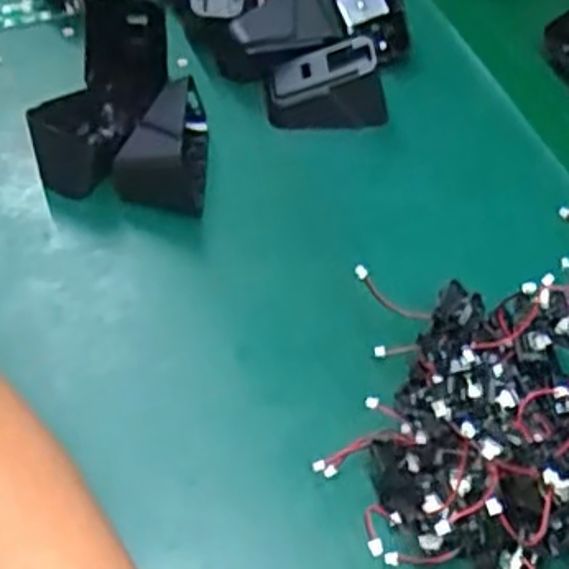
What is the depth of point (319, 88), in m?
0.511
